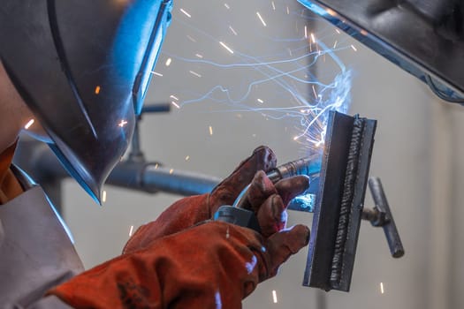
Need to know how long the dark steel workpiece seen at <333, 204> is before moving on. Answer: I'd say 20.1 cm.
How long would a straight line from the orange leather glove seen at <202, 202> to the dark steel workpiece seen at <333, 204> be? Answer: Around 17.6 cm, point to point.
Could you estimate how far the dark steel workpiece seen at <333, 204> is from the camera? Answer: Estimated at 97.6 cm.
